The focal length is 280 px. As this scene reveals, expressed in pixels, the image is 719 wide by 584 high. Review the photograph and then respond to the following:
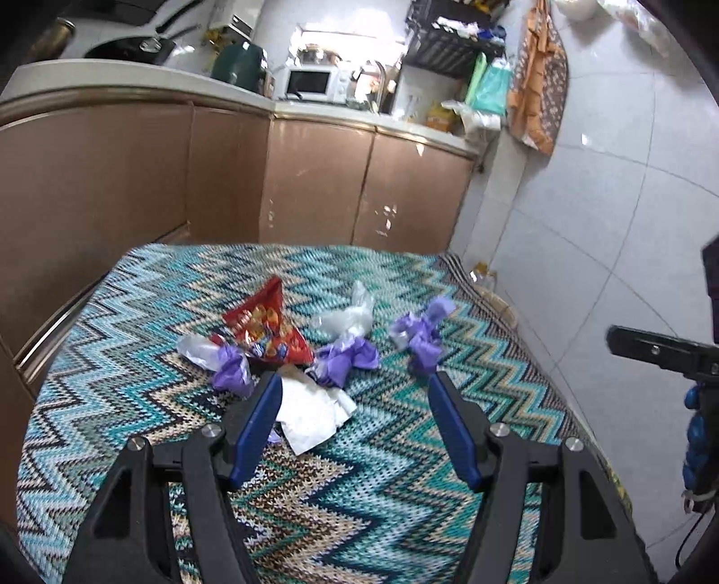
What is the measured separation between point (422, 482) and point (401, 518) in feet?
0.115

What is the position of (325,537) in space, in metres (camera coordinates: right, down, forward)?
(-0.019, 0.146, 0.125)

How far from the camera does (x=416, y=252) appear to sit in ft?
4.218

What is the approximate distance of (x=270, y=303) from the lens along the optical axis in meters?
0.224

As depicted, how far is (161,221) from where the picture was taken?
0.496m

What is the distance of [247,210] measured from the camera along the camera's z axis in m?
1.033

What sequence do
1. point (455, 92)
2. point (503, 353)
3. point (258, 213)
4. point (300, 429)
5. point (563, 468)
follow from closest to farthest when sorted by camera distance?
point (563, 468) → point (300, 429) → point (503, 353) → point (258, 213) → point (455, 92)

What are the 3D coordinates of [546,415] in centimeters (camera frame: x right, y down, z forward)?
(21.4, 12.7, 23.7)

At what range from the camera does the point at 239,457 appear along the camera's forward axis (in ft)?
0.211

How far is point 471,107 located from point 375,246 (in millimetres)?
767

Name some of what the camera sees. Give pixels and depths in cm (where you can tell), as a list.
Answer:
- white paper napkin (310, 411): 19.2 cm
- red snack bag (265, 328): 22.1 cm
- microwave (310, 83): 125.6 cm
- clear plastic wad (346, 317)
- zigzag cloth (135, 360): 19.5 cm

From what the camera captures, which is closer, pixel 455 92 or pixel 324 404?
pixel 324 404

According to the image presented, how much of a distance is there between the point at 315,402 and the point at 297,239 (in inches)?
45.63

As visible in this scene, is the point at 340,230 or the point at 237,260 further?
the point at 340,230

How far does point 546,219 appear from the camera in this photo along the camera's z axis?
736 mm

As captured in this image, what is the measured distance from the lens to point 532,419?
0.231 m

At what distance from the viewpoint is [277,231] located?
124.7cm

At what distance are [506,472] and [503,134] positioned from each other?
1.139 m
